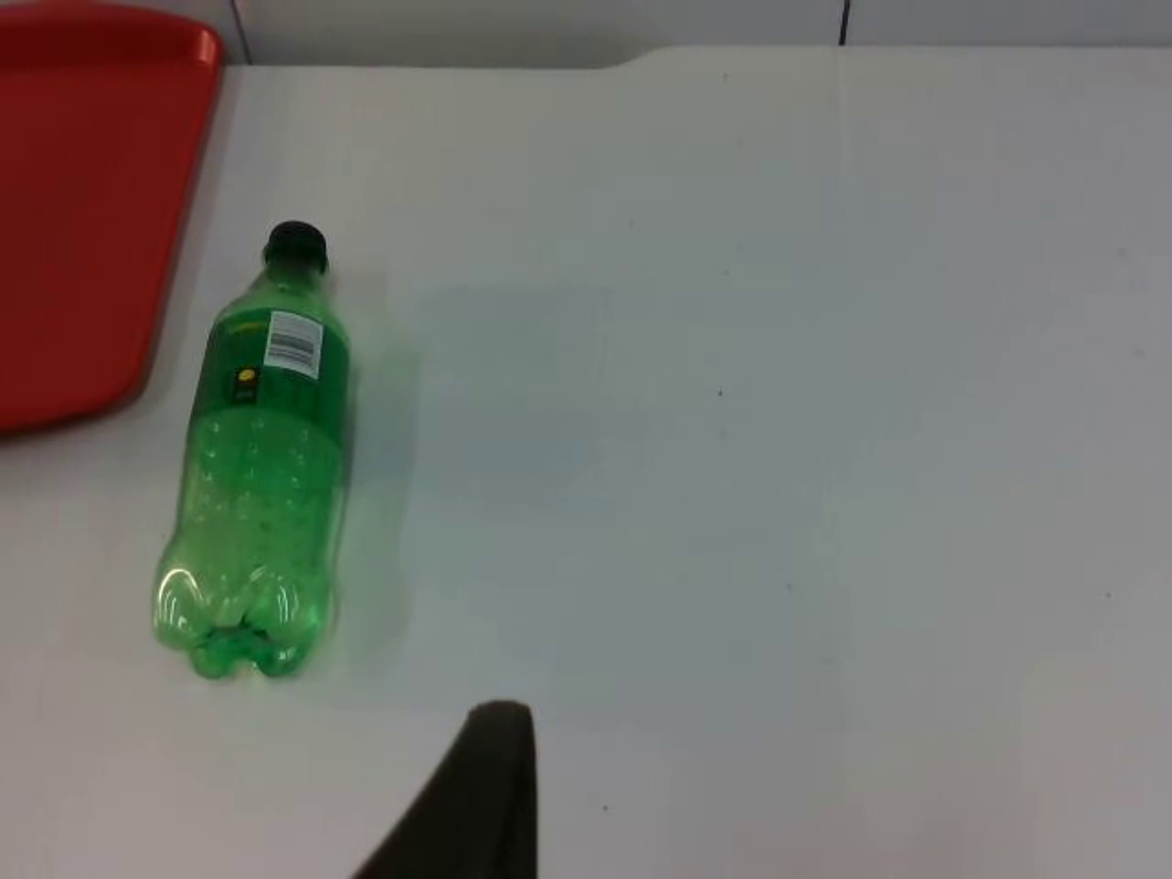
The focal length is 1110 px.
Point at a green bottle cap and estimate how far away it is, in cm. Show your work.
Position in the image: (295, 238)
Edges: (269, 240), (327, 249)
Apparent size = √((327 − 269)² + (249 − 240)²) = 59 px
Real size ≈ 2.8 cm
Depth = focal length × real size / apparent size = 1110 × 2.8 / 59 = 52.7 cm
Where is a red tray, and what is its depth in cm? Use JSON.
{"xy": [107, 86], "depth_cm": 72.3}
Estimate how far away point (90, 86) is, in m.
0.724
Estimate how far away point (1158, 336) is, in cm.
54.4
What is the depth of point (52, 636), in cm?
46.2
